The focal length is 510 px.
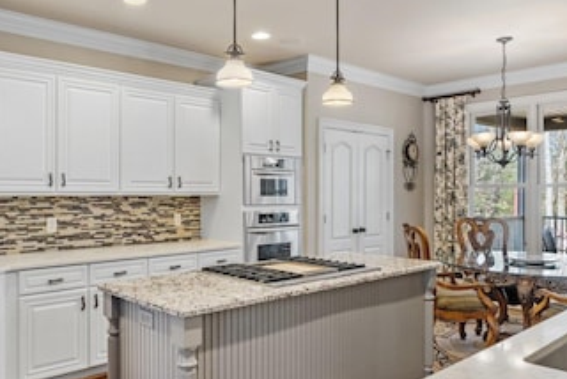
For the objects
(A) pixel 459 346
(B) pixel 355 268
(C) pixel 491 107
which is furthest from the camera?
(C) pixel 491 107

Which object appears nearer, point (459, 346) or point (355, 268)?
point (355, 268)

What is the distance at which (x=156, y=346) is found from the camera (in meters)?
2.24

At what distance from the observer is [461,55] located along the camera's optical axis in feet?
17.4

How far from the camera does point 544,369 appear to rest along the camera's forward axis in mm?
1356

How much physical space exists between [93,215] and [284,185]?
5.92 feet

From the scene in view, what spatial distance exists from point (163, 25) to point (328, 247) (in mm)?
2788

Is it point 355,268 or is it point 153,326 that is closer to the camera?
point 153,326

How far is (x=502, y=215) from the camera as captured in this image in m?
6.37

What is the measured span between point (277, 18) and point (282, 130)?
1.20 m

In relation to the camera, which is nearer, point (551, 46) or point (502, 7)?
point (502, 7)

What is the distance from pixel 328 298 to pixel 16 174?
2320 mm

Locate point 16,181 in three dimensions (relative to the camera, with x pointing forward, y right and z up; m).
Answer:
(3.42, -1.89, 0.06)

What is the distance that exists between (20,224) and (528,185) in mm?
5394

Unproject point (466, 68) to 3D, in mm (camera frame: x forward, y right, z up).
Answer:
(5869, 1949, 1321)

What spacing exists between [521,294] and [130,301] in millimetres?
3242

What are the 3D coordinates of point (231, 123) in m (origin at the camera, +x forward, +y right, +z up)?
(4.65, -0.50, 0.61)

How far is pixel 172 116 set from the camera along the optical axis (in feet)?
14.3

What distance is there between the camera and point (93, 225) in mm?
4136

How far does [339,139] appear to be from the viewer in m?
5.59

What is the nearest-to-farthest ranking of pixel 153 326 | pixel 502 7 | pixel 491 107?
pixel 153 326, pixel 502 7, pixel 491 107

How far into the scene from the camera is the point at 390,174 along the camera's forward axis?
6347 millimetres

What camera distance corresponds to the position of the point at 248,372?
7.68 feet
